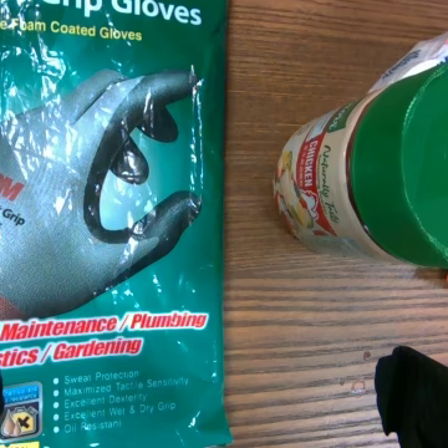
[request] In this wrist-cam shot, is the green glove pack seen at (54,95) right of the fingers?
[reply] No
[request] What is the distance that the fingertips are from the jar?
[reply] 86 millimetres
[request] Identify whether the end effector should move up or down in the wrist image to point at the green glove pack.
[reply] Up
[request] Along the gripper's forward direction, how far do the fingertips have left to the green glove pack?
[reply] 90 millimetres
